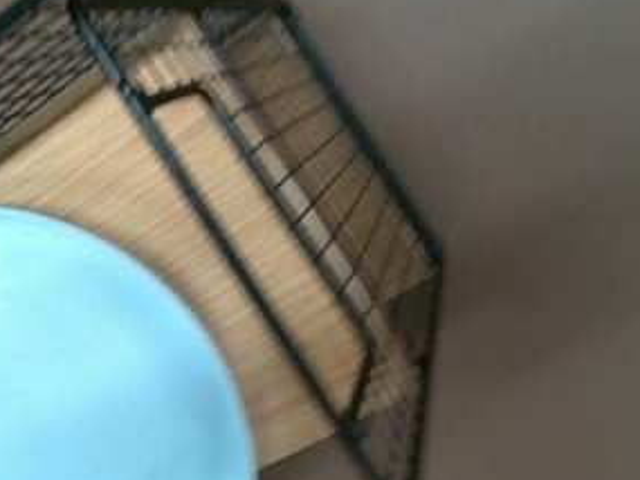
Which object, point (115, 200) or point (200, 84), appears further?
point (115, 200)

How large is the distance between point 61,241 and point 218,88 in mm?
74

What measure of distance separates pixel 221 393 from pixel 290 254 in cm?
5.3

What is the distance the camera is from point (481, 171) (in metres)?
0.44

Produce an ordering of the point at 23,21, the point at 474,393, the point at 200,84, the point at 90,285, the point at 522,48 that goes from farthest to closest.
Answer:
the point at 474,393 → the point at 522,48 → the point at 90,285 → the point at 200,84 → the point at 23,21

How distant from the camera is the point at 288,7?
0.43 meters

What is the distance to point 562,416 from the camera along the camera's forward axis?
0.47 m

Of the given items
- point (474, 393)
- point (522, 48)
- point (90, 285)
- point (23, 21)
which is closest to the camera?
point (23, 21)

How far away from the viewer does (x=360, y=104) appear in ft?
1.45

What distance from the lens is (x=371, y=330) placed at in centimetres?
27.5

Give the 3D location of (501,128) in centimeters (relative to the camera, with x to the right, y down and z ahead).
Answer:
(8.9, -5.5, 43.4)

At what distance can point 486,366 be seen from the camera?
0.47 meters

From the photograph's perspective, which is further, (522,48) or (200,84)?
(522,48)

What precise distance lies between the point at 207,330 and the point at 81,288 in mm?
47

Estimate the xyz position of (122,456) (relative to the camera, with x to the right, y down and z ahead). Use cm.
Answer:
(-7.1, 7.7, 30.8)

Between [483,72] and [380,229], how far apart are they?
0.11 m

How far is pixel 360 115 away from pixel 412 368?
182mm

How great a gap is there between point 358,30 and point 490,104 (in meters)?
0.07

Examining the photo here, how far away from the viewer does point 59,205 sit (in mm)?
305

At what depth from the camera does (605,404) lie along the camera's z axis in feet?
1.51

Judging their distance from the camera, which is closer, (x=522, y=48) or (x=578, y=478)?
(x=522, y=48)

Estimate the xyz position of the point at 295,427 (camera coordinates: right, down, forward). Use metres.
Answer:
(-0.009, 0.068, 0.319)

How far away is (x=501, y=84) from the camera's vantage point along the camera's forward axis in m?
0.43
